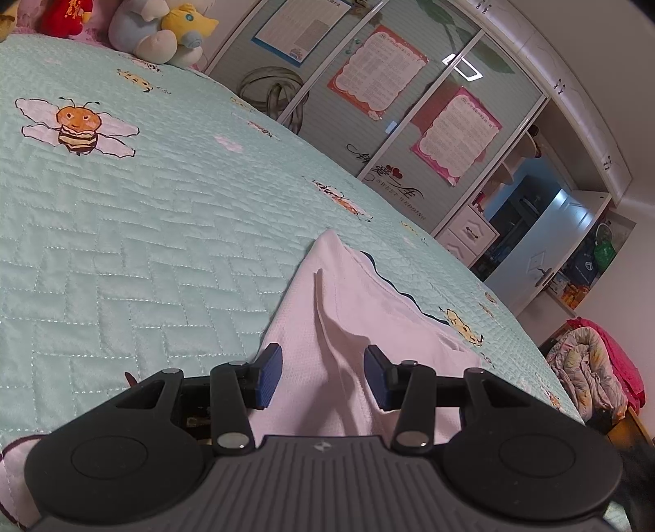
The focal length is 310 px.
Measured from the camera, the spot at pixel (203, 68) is 1.68 metres away.
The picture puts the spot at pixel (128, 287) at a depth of 0.12 metres.
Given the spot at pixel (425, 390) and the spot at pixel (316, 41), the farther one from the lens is the spot at pixel (316, 41).
